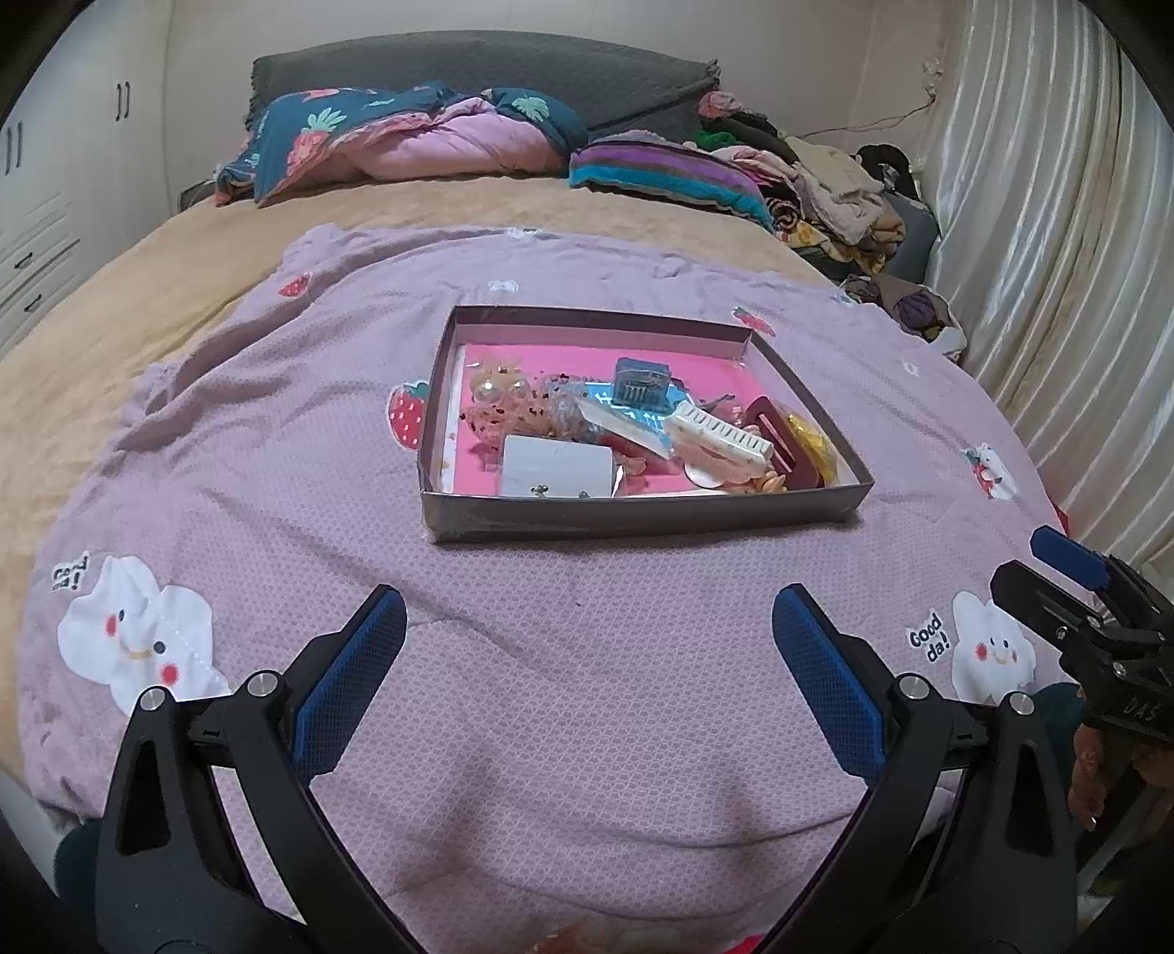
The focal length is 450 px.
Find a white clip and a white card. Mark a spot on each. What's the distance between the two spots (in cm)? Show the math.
White clip: pixel (723, 435), depth ~ 28.7 cm
White card: pixel (556, 473), depth ~ 24.9 cm
Difference in the image plane ~ 10.9 cm
Depth difference = 28.7 - 24.9 = 3.8 cm
Distance = sqrt(difference in the image plane**2 + depth difference**2) = sqrt(10.9**2 + 3.8**2) = 11.5 cm
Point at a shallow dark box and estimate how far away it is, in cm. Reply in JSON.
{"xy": [639, 510], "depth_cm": 24.4}
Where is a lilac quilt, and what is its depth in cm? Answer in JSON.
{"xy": [588, 697], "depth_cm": 19.2}
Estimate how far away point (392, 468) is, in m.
0.274
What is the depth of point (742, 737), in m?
0.185
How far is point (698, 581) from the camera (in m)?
0.248
